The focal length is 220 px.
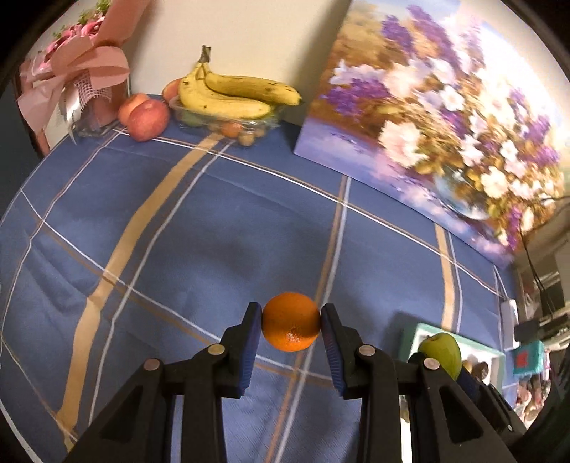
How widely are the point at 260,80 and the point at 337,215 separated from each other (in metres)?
0.237

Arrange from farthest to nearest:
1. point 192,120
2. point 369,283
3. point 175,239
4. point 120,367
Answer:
point 192,120, point 369,283, point 175,239, point 120,367

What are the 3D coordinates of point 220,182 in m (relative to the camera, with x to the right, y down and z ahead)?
(-0.087, -0.086, 0.264)

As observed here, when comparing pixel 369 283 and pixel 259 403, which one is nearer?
pixel 259 403

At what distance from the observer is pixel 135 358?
152mm

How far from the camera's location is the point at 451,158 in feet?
0.824

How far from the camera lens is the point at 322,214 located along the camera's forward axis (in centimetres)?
27.7

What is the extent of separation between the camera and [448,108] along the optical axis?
7.83 inches

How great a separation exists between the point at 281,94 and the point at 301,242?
218mm

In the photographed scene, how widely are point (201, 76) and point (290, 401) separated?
469 mm

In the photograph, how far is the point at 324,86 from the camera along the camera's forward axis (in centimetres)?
23.7

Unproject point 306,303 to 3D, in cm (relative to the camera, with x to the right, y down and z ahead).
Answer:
(1.0, 2.9, 11.5)

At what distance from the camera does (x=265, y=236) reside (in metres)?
0.244

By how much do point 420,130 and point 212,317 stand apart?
36.0 centimetres

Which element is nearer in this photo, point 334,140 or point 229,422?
point 229,422

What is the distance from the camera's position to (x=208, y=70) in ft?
0.851

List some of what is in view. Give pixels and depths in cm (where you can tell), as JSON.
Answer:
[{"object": "flower painting", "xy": [445, 125], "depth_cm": 21.9}, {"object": "small orange", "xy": [290, 322], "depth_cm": 10.8}, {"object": "blue checked tablecloth", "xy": [178, 232], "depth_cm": 22.1}, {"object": "pink wrapped bouquet", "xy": [71, 78]}, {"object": "green fruit", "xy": [440, 351], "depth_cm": 11.7}, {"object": "clear plastic punnet", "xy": [228, 123]}]

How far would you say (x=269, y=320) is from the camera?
0.361 ft
